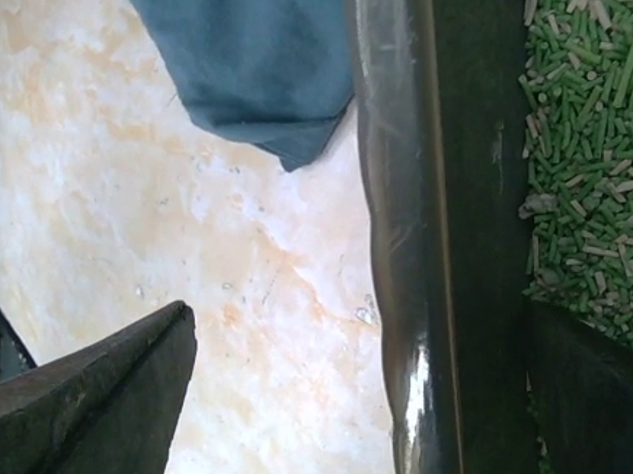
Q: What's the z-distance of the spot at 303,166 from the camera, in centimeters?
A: 22.6 centimeters
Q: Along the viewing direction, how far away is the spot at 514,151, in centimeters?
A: 13.1 centimeters
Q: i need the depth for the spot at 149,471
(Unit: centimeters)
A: 12.1 centimeters
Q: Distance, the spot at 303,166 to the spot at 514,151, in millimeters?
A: 108 millimeters
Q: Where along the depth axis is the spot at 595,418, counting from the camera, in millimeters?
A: 97 millimeters
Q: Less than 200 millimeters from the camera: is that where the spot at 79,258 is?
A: no
